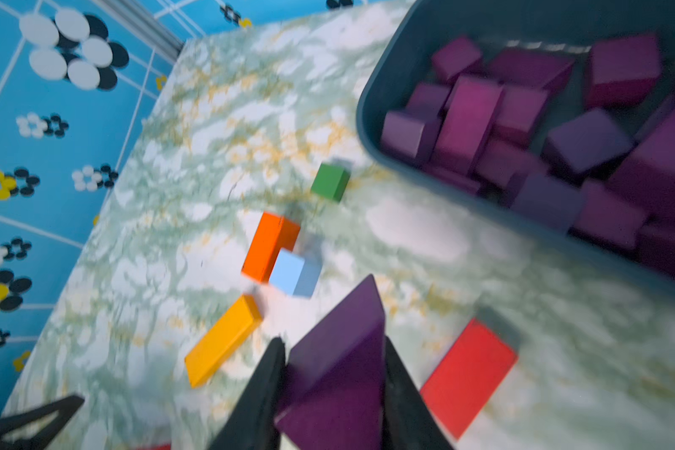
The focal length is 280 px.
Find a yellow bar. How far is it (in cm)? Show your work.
Location: (235, 326)
Edges: (188, 375), (255, 304)
Apparent size = √((255 - 188)² + (375 - 304)²) = 98 px
Physical size ≈ 9.2 cm
Distance from the camera = focal length · physical size / apparent size = 280 · 9.2 / 98 = 26.3 cm
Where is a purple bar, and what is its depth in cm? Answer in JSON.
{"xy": [477, 93], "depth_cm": 19.4}
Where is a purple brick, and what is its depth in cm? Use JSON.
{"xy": [623, 65], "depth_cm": 17.1}
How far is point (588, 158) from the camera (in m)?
0.163
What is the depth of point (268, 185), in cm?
32.3
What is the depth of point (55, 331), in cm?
45.1
